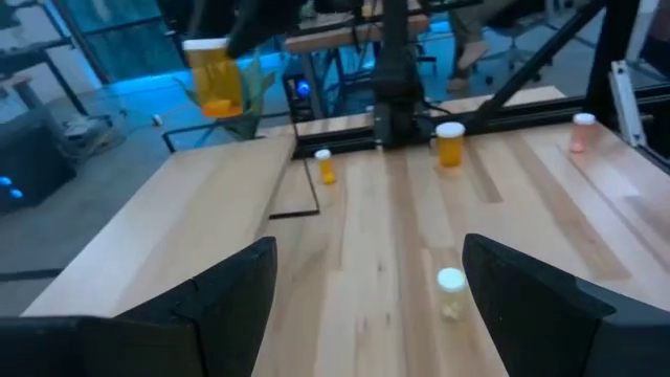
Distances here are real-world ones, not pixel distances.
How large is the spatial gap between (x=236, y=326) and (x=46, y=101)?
506.1 cm

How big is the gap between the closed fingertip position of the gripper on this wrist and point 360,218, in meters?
0.434

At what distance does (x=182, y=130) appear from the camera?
333.2 cm

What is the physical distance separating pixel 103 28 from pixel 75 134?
160.2 cm

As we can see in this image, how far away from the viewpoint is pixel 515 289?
0.079 metres

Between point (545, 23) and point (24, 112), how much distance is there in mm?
4954

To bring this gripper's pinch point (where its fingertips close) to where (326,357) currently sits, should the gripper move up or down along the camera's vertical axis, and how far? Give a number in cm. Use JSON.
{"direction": "down", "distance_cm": 16.0}

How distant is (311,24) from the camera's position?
6.688ft

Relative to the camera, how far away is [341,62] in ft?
10.606

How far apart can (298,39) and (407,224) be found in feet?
5.618

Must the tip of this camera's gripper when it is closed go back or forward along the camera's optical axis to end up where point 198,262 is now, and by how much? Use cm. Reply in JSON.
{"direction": "forward", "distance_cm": 19.4}

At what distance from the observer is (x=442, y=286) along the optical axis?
1.111ft

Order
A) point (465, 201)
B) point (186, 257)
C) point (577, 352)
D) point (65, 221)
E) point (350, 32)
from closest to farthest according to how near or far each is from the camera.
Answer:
point (577, 352) < point (186, 257) < point (465, 201) < point (350, 32) < point (65, 221)

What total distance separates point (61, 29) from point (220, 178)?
5.004 m

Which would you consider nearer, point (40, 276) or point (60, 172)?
point (40, 276)

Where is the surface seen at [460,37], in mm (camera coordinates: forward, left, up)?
(3003, -1085, 1379)

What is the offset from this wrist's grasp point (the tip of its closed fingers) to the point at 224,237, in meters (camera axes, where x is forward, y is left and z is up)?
(0.217, 0.120, -0.025)

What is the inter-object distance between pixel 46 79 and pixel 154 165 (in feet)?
7.099

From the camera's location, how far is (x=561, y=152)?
1.906ft

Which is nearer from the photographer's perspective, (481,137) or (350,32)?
(481,137)

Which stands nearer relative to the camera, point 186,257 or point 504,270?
point 504,270

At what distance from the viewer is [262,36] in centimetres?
30.5

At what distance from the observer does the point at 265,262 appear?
9.1 cm

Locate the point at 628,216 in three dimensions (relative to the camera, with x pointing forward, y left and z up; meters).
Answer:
(0.440, -0.381, -0.032)

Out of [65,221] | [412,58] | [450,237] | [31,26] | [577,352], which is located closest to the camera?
[577,352]

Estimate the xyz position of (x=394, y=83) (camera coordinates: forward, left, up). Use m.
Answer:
(0.629, -0.104, 0.202)

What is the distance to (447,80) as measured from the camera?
3.263 meters
